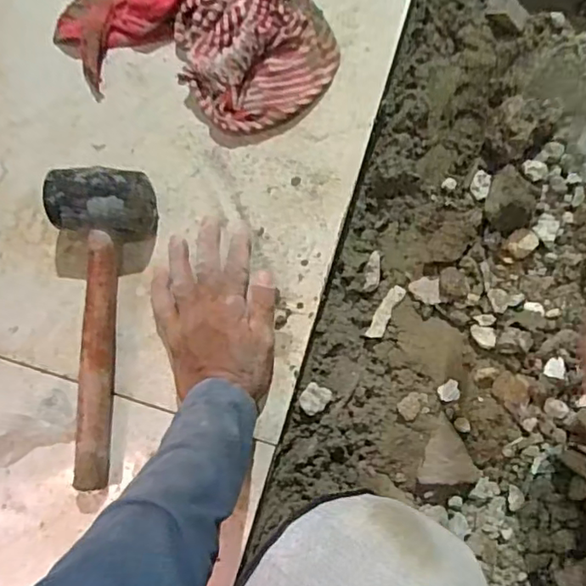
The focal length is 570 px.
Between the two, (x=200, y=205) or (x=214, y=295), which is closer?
(x=214, y=295)

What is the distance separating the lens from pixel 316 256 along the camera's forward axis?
21.79 inches

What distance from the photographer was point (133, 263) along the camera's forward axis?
1.921ft

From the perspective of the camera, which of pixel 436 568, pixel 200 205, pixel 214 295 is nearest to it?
pixel 436 568

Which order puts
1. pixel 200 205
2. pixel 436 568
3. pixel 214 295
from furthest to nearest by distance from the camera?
1. pixel 200 205
2. pixel 214 295
3. pixel 436 568

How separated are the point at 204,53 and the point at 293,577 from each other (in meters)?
0.516

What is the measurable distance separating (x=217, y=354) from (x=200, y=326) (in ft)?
0.118

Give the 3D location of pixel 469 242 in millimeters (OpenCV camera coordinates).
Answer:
(173, -47, 562)

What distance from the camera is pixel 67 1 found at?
2.147 ft

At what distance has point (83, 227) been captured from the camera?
1.829 ft

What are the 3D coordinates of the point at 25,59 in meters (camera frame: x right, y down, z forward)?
(-0.264, -0.226, 0.644)

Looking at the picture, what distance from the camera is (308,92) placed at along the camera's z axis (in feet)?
1.898

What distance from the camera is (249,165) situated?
58.0 cm

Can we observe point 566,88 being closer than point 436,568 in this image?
No

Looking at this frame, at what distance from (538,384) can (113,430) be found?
0.416m

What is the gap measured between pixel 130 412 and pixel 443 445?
0.306m

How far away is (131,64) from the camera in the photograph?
0.622 metres

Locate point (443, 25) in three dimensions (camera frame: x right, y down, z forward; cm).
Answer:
(15.1, -25.8, 60.2)

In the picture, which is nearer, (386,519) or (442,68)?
(386,519)

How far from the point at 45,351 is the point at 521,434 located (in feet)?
1.571

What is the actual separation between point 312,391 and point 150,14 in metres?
0.395

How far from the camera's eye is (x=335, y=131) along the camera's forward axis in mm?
570

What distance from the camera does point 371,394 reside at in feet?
1.798
